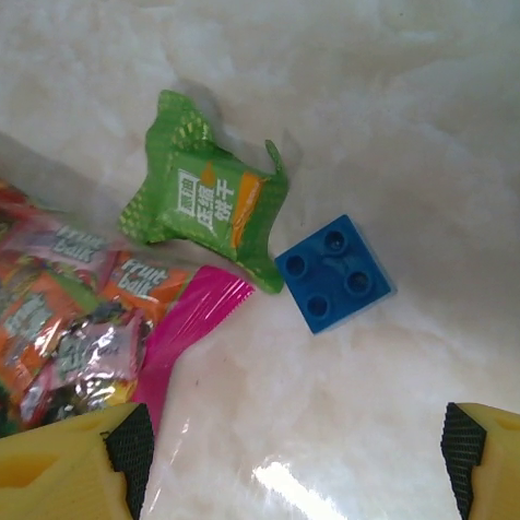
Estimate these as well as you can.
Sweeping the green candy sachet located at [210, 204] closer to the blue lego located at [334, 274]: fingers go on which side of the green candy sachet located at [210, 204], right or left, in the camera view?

left

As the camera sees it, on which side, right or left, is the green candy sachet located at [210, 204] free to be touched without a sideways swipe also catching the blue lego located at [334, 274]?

left

